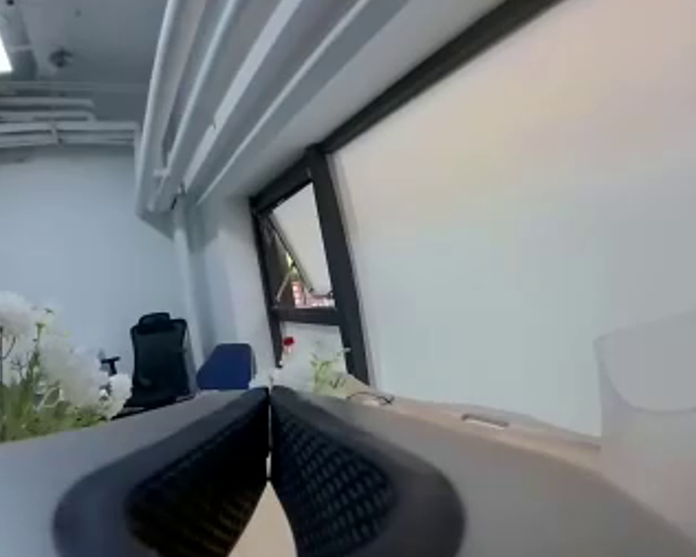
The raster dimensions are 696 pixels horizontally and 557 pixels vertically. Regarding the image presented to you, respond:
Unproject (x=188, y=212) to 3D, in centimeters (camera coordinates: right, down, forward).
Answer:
(-140.6, -56.7, 267.3)

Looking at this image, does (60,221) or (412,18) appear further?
(60,221)

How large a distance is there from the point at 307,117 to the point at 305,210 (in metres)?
0.77

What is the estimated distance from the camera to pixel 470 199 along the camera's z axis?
1.11m

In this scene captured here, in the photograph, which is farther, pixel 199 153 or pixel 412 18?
pixel 199 153

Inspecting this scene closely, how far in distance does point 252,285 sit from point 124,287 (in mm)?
1359

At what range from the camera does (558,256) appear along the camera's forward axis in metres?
0.92

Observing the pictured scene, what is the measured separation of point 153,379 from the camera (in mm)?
2612

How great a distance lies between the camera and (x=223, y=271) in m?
2.31

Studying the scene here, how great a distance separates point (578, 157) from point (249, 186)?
178.8 cm

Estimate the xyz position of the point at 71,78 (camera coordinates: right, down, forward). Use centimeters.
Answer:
(-232.4, -168.7, 188.9)

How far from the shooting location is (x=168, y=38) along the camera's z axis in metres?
0.81

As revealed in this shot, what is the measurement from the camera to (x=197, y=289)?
2.72 metres

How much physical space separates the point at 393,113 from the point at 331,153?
432mm

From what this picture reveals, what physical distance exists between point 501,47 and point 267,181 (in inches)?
60.50

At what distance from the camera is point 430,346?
1375 mm

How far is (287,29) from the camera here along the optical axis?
972 millimetres

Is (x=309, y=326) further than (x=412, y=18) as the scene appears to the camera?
Yes

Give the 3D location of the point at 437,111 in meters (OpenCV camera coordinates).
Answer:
(0.340, -0.584, 1.112)

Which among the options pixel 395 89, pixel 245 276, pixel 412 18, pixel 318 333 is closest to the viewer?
pixel 412 18

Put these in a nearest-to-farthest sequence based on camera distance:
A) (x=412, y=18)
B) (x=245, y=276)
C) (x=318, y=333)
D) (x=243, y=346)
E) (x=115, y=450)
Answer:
(x=115, y=450) < (x=412, y=18) < (x=243, y=346) < (x=318, y=333) < (x=245, y=276)

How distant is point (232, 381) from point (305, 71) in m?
1.45

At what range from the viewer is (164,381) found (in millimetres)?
2660
